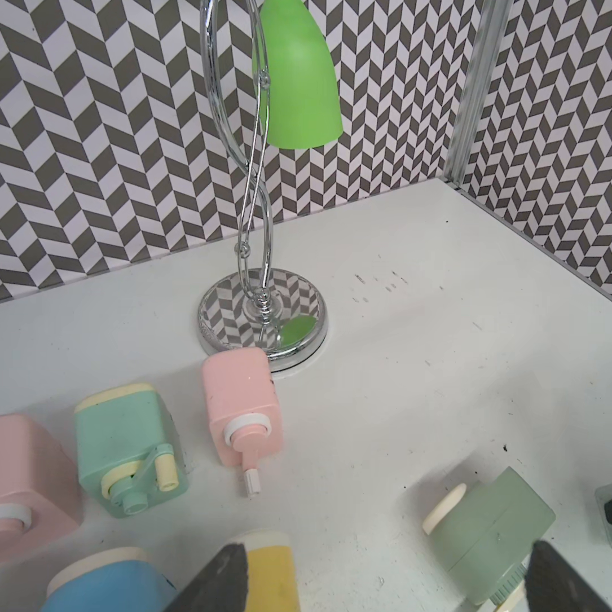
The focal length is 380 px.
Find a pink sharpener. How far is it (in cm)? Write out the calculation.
Position in the image: (238, 385)
Endpoints: (209, 428), (281, 417)
Apparent span = √((281 − 209)² + (428 − 417)²) = 73 px
Actual span ≈ 5.5 cm
Depth = focal length × actual span ÷ apparent span = 380 × 5.5 ÷ 73 = 28.6 cm
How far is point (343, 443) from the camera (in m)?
0.367
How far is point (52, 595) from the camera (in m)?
0.210
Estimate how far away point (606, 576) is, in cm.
31.8
